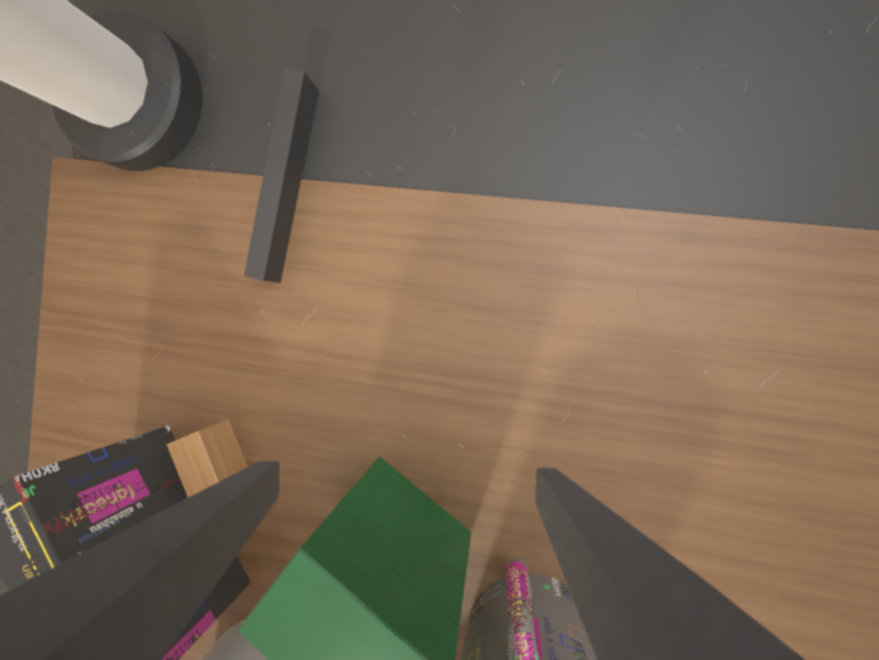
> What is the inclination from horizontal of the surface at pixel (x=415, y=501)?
90 deg
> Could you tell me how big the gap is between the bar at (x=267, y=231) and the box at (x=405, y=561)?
12.3 centimeters
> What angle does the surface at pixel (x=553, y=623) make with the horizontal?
88 deg
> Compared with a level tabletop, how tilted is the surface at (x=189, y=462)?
0 deg
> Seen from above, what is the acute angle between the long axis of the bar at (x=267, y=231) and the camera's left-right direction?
77 deg
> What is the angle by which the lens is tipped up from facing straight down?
8 deg
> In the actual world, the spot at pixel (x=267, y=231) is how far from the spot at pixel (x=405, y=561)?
18.8 centimeters
